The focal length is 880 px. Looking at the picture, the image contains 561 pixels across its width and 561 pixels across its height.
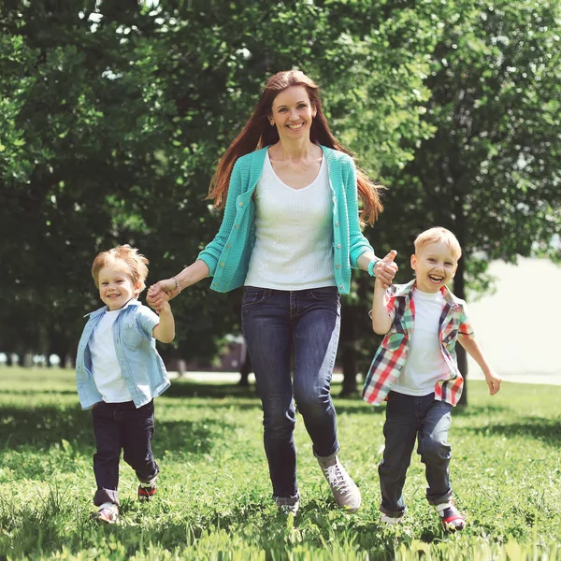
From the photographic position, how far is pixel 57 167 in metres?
11.5

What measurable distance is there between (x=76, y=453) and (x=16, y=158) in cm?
325

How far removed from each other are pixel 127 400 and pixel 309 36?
7.58m

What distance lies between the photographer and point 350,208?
4.99 metres

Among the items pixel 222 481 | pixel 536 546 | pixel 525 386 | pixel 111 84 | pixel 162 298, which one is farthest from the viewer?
pixel 525 386

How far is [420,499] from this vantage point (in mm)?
5727

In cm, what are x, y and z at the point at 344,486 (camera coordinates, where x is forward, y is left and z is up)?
(503, -37, -118)

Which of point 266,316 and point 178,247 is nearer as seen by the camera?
point 266,316

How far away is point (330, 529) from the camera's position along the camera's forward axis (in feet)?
14.6

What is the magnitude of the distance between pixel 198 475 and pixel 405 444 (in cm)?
288

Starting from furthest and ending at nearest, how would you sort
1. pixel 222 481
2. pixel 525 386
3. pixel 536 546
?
pixel 525 386, pixel 222 481, pixel 536 546

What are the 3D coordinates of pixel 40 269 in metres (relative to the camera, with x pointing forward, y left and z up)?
(11.57, 3.16, 0.14)

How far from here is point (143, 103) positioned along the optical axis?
34.3ft

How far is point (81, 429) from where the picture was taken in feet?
37.7

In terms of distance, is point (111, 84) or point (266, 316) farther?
point (111, 84)

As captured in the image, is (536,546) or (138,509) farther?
(138,509)

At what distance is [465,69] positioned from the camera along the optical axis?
18.1m

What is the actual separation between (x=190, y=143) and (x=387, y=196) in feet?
26.5

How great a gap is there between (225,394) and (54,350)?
3006 cm

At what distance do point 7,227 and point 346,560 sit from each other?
8.71m

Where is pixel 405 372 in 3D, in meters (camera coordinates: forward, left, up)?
(4.70, -0.67, -0.49)

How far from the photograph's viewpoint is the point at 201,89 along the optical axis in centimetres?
1168

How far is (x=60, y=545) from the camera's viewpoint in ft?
13.9
